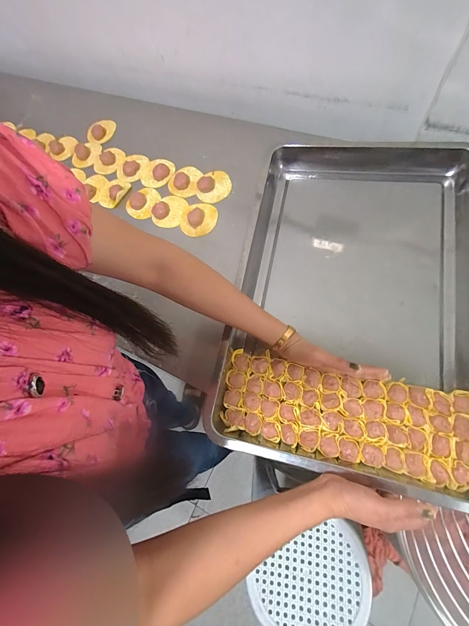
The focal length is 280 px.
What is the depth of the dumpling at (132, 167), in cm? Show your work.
Opposite edges: (140, 154), (125, 182)
True size ≈ 7.7 cm
Size in pixels = √((140 - 125)² + (182 - 154)²) = 32 px
Distance = focal length × true size / size in pixels = 280 × 7.7 / 32 = 67.4 cm
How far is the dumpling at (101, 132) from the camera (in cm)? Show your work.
Opposite edges: (87, 132), (115, 132)
True size ≈ 7.5 cm
Size in pixels = 115 - 87 = 28 px
Distance = focal length × true size / size in pixels = 280 × 7.5 / 28 = 75.0 cm
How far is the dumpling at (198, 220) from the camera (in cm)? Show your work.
Opposite edges: (180, 220), (217, 220)
True size ≈ 8.1 cm
Size in pixels = 217 - 180 = 37 px
Distance = focal length × true size / size in pixels = 280 × 8.1 / 37 = 61.3 cm
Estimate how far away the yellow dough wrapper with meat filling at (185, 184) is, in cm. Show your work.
Opposite edges: (189, 166), (178, 196)
True size ≈ 7.5 cm
Size in pixels = √((189 - 178)² + (196 - 166)²) = 32 px
Distance = focal length × true size / size in pixels = 280 × 7.5 / 32 = 65.6 cm
